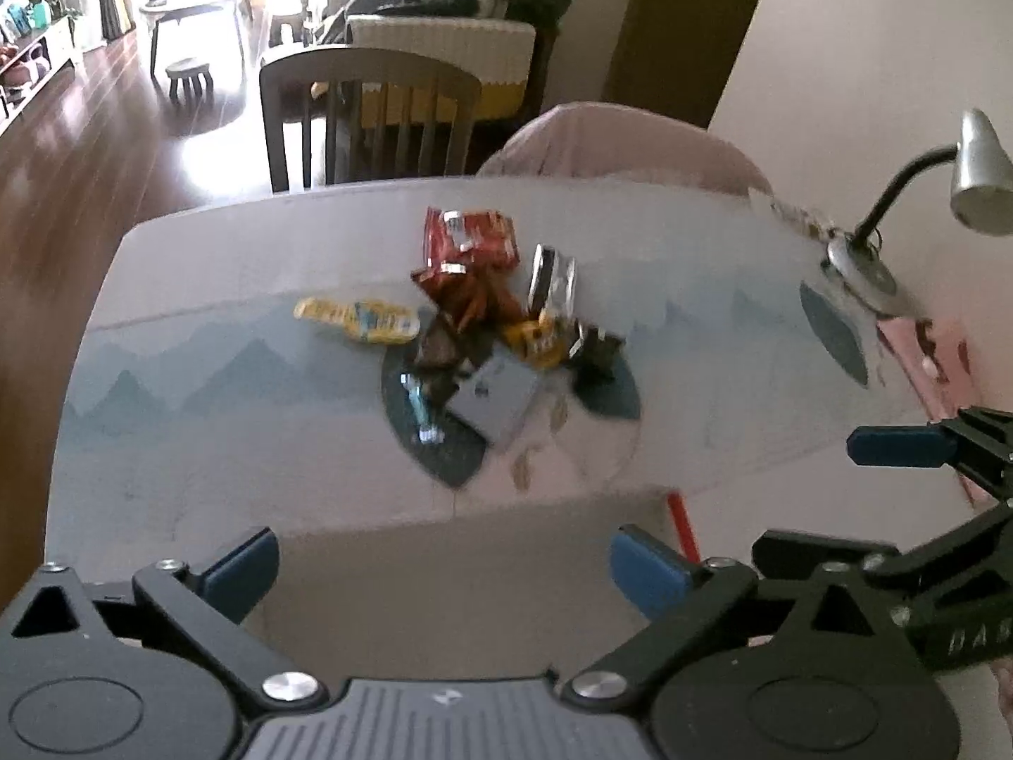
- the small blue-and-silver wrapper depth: 45.3 cm
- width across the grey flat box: 5.8 cm
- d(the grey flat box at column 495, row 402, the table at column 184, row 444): 26.9 cm
